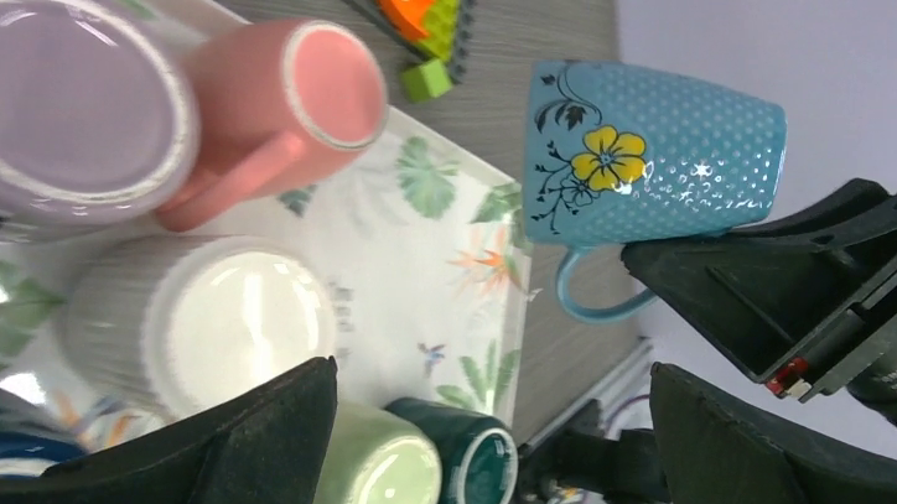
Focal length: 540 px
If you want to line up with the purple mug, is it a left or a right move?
left
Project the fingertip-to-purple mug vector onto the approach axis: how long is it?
about 8.4cm
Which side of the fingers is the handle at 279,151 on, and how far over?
9.3cm to the left
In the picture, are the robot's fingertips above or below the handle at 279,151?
below
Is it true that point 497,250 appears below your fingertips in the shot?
no
